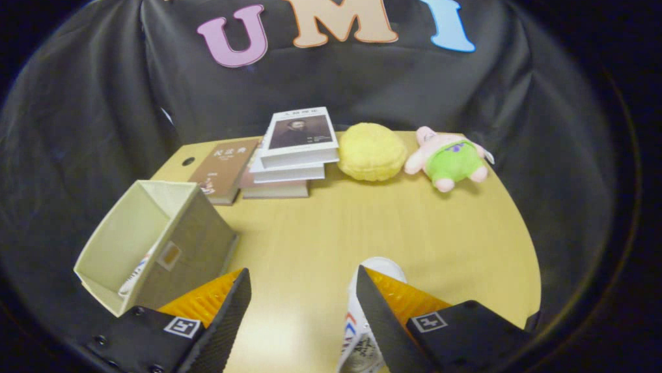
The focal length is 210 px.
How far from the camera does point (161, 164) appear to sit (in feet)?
2.662

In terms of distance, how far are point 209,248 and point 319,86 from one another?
0.709 metres

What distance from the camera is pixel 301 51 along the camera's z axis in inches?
24.38

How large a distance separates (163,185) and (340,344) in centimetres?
42.3

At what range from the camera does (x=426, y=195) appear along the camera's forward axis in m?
0.461

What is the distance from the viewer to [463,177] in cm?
42.6

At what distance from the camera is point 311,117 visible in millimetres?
586

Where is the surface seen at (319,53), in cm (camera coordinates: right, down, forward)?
(-2.1, -54.2, 61.9)

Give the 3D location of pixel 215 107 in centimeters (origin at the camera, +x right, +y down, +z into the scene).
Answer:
(-51.0, -41.7, 80.8)

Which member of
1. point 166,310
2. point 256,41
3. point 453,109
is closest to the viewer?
point 166,310

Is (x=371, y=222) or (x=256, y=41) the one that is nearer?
(x=371, y=222)

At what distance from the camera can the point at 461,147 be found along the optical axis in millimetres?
413

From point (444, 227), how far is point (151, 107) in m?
1.233

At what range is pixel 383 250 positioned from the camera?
0.366m

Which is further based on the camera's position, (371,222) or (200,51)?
(200,51)

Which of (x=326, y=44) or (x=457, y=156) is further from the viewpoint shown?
(x=326, y=44)

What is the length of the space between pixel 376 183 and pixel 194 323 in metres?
0.481

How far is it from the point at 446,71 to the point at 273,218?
795 millimetres

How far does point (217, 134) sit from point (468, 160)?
1028 millimetres

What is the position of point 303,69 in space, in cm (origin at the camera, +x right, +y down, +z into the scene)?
(-8.6, -49.5, 67.3)

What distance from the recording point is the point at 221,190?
45.5 centimetres

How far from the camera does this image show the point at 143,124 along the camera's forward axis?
2.187 ft

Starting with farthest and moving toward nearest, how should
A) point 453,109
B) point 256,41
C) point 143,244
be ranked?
point 453,109 → point 256,41 → point 143,244
